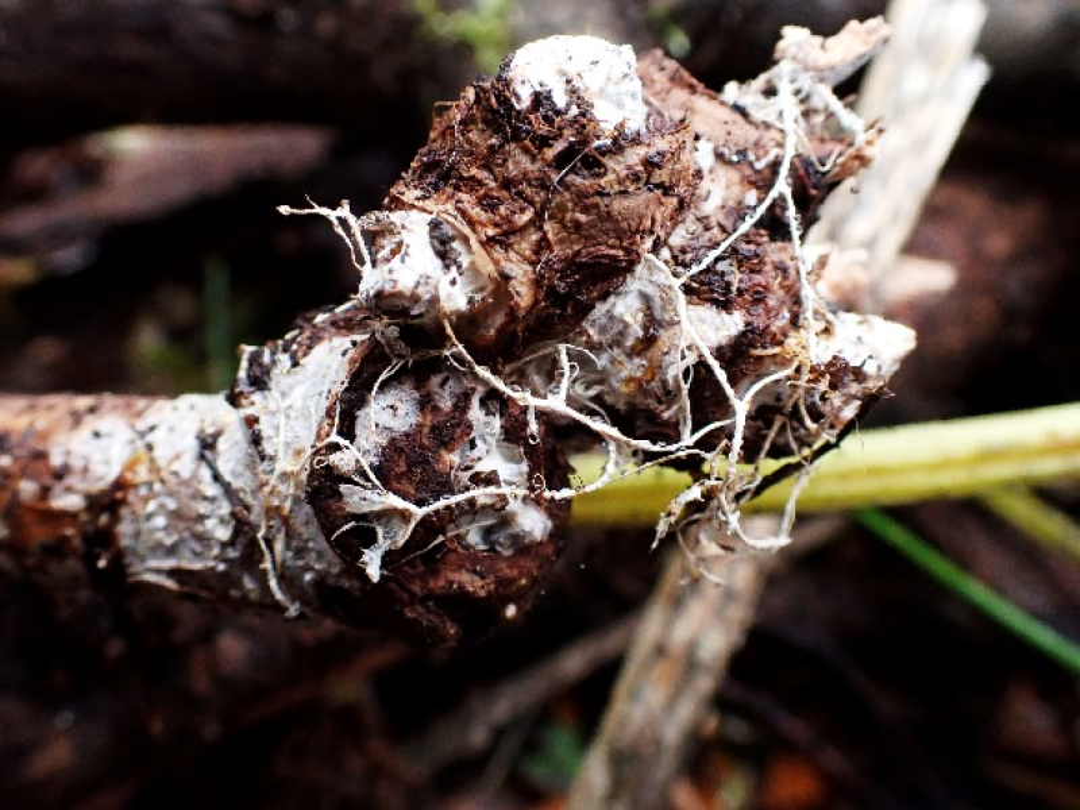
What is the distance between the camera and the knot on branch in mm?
78
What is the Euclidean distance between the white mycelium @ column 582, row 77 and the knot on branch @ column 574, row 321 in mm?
12
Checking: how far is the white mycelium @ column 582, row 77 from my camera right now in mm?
75
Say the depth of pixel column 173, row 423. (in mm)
91
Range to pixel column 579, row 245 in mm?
76
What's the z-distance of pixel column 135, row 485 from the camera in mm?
90
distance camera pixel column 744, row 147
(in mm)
83
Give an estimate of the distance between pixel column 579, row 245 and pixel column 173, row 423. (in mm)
30
